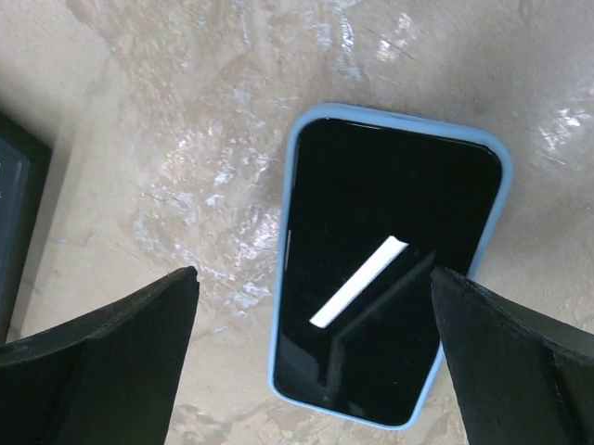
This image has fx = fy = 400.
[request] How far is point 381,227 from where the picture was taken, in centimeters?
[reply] Roughly 14.5 cm from the viewpoint.
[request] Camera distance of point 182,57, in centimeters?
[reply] Close to 15.4 cm.
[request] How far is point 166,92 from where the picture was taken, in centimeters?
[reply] It's roughly 16.3 cm from the lens.
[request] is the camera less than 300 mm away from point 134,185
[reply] Yes
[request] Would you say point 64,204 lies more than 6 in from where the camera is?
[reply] Yes
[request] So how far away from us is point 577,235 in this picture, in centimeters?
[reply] Around 13.6 cm.
